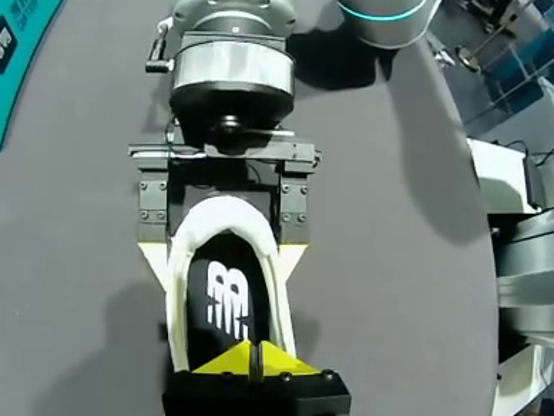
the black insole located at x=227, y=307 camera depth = 0.201 m.
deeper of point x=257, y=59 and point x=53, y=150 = Point x=53, y=150.
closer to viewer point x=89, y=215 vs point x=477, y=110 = Point x=89, y=215.
